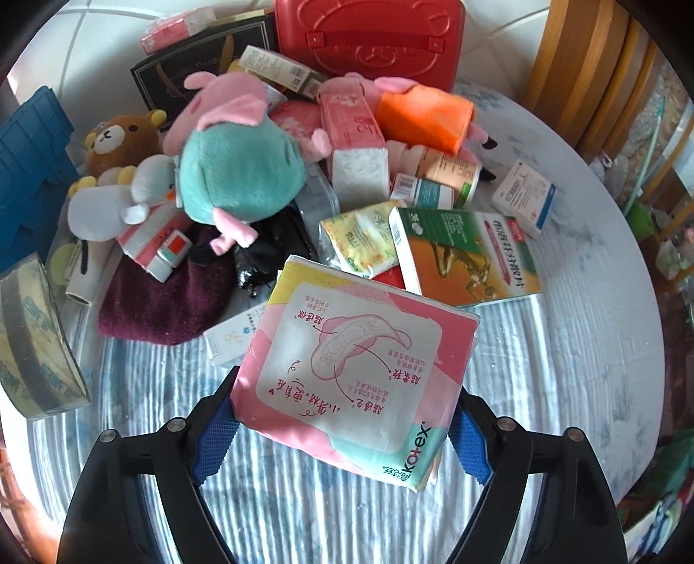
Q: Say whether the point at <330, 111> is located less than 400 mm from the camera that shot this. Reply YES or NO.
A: YES
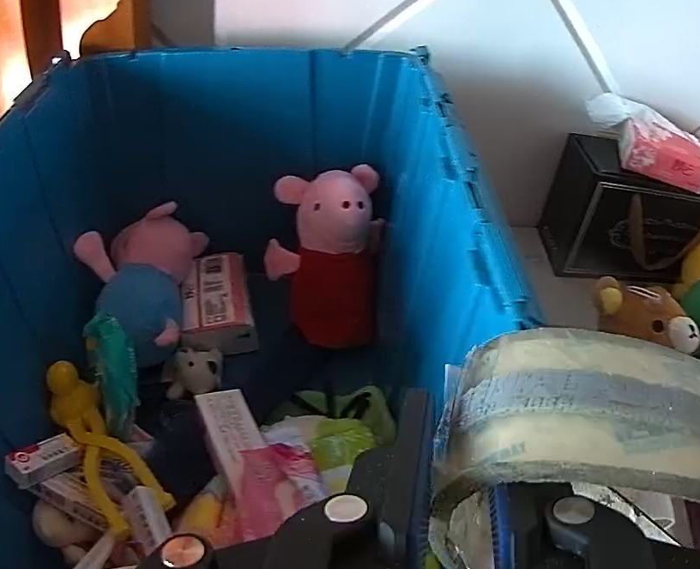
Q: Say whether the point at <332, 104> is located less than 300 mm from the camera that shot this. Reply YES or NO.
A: NO
